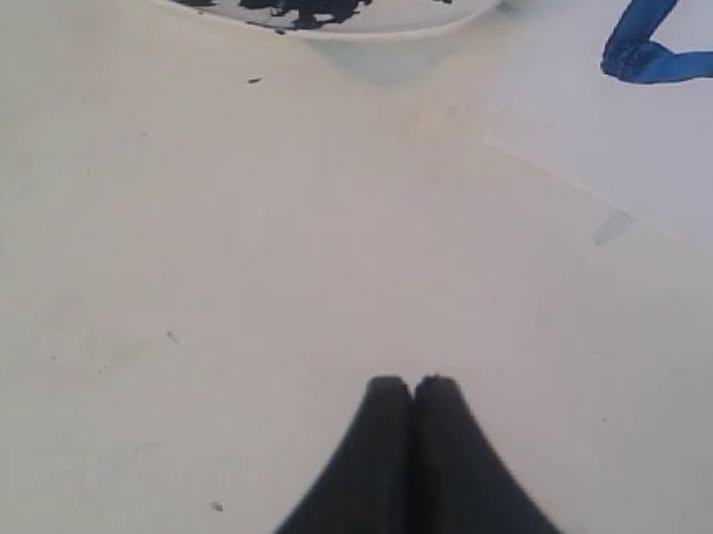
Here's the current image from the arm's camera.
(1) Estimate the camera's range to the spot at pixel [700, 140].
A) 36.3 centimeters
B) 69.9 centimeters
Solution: A)
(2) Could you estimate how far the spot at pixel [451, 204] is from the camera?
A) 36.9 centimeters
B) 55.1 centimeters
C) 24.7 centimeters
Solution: A)
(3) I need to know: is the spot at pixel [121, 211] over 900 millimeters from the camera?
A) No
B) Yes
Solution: A)
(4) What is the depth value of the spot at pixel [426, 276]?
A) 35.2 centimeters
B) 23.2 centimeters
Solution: A)
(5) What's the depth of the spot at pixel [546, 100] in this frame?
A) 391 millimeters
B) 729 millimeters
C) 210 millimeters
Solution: A)
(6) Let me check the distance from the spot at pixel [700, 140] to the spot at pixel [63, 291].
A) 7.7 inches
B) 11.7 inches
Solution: B)
